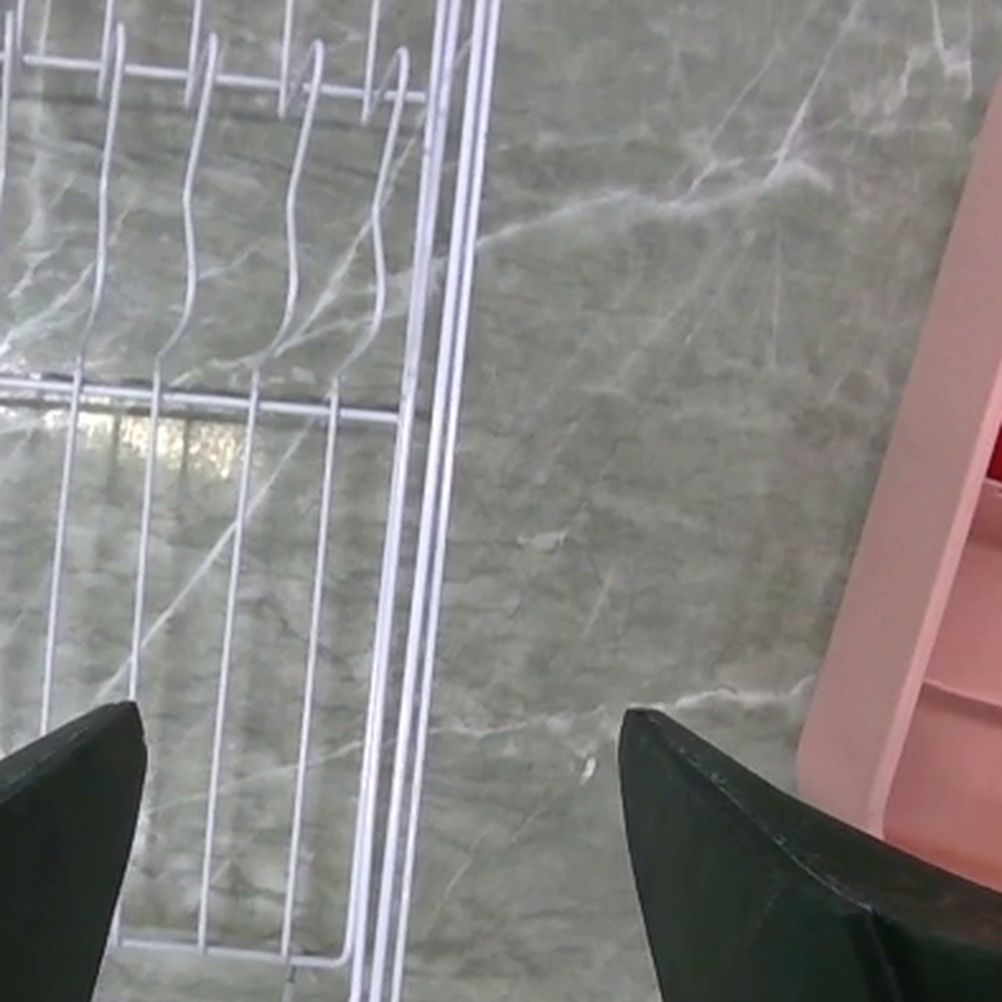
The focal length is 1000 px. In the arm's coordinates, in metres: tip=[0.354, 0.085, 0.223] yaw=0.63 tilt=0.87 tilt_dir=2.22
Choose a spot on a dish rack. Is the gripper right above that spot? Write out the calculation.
Dish rack: at (21, 382)
Going straight down, the gripper lands at: (412, 654)
Offset right in the picture ≈ -0.141 m
Offset up in the picture ≈ 0.098 m
Picture right, in the arm's axes = (cos(yaw), sin(yaw)) = (cos(0.63), sin(0.63)) = (0.808, 0.589)
Picture up, in the arm's axes = (-sin(yaw), cos(yaw)) = (-0.589, 0.808)
Move = offset right * picture right + offset up * picture up = -0.141 * (0.808, 0.589) + 0.098 * (-0.589, 0.808) = (-0.172, -0.004) m
New position = tip + move = (0.354, 0.085) + (-0.172, -0.004) = (0.182, 0.081) m
Length of the move = sqrt((-0.172)^2 + (-0.004)^2) = 0.172 m
Lined up (within 0.02 m)? 0.172 >= 0.02, so no
